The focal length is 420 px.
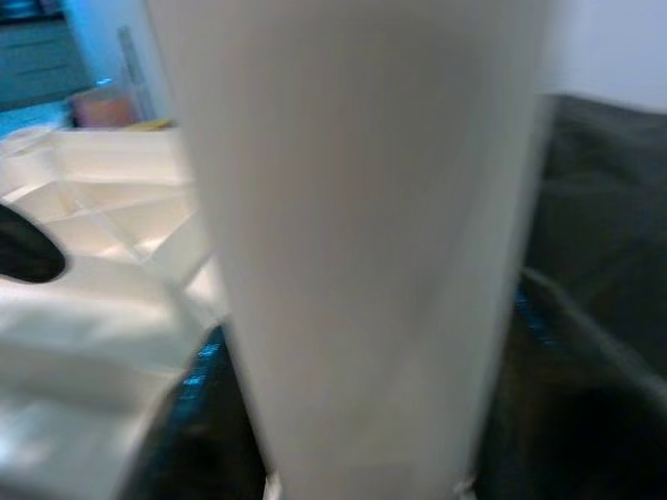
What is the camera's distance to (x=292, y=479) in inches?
2.49

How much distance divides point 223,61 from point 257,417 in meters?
0.046

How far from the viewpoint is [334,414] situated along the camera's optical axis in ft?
0.185

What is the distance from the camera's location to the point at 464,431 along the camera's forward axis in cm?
6.0

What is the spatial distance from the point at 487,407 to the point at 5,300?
0.234 meters

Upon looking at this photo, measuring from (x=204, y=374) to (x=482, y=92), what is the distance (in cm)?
5.1

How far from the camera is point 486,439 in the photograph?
6.1cm

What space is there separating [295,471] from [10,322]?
19.8cm

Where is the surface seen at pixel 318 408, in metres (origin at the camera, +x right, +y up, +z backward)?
(-0.002, -0.022, -0.056)

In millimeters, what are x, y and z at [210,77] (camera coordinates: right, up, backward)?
(-14, 19, -47)

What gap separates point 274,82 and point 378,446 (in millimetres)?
49

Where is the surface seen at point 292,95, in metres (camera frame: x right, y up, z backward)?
(-0.004, 0.016, -0.044)

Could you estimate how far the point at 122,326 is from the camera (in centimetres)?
20.1

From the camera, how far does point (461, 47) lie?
0.143 feet

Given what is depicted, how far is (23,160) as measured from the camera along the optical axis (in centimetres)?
29.3

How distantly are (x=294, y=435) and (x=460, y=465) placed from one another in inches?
0.98

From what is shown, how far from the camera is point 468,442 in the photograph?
0.061 meters

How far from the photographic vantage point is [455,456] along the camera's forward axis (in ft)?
0.200
